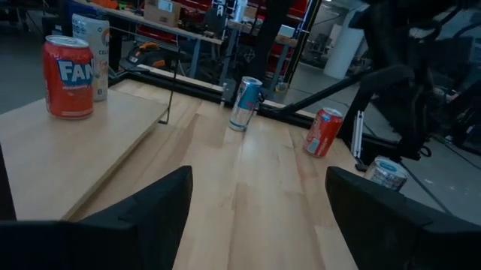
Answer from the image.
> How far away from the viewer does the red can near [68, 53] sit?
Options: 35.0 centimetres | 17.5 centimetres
35.0 centimetres
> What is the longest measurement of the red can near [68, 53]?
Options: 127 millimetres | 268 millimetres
127 millimetres
